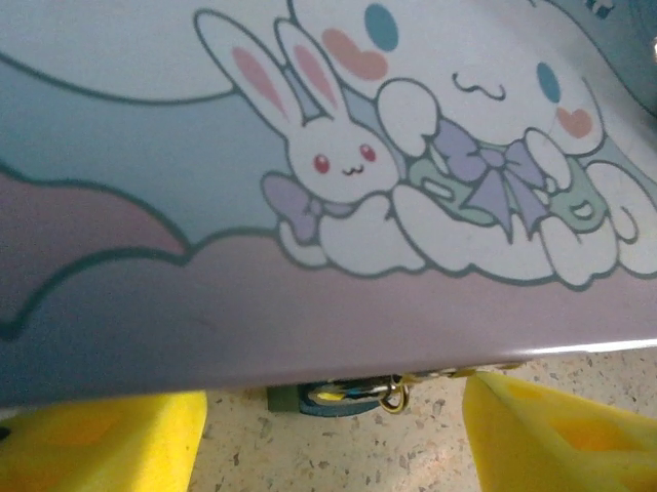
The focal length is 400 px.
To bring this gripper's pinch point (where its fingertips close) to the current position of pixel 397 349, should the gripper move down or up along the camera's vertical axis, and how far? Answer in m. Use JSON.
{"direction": "up", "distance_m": 0.023}

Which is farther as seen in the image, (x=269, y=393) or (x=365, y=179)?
(x=269, y=393)

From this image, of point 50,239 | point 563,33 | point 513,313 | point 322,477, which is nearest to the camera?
point 50,239

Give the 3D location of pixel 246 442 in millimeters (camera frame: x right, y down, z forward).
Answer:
(-21, 50, 102)

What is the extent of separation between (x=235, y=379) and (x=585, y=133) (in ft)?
0.237

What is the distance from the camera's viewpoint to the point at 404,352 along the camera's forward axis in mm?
43

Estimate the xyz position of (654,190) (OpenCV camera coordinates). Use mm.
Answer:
(62, -11, 75)

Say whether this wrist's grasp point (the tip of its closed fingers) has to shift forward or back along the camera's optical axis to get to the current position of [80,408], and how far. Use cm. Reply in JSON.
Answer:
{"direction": "back", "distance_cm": 2.3}

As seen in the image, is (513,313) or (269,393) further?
(269,393)

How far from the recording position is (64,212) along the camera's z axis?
3.2 centimetres

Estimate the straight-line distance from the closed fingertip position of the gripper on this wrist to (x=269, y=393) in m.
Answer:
0.023

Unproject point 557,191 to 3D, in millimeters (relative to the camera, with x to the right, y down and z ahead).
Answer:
(36, -9, 63)

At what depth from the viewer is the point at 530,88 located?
67 mm

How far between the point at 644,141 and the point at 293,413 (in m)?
0.103

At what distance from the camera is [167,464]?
7.4 cm

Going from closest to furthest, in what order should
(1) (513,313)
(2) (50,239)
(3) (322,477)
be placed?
(2) (50,239) < (1) (513,313) < (3) (322,477)

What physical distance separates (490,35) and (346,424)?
0.101 metres

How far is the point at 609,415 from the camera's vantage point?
6.9 cm

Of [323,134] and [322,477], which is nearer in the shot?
[323,134]

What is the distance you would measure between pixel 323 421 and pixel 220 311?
0.289 ft

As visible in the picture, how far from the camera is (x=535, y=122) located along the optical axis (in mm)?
65

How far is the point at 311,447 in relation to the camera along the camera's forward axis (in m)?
0.108

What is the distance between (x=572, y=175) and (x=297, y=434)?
0.090m

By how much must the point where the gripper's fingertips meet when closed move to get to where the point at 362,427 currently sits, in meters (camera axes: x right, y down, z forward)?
(0.009, 0.019, 0.022)

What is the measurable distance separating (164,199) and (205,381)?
16mm

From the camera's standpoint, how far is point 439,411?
127 mm

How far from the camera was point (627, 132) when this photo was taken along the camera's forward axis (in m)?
0.077
